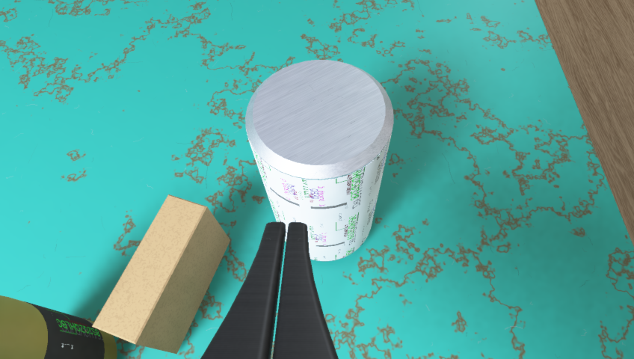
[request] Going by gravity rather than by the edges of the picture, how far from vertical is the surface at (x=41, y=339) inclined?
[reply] 0°.
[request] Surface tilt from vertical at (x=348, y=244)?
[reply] 0°.
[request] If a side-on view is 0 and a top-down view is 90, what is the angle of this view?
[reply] 61°.
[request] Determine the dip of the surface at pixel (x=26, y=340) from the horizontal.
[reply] 61°.
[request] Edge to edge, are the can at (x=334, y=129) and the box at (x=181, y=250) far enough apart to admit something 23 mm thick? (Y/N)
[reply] Y.
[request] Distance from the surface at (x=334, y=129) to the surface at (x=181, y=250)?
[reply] 109 mm.
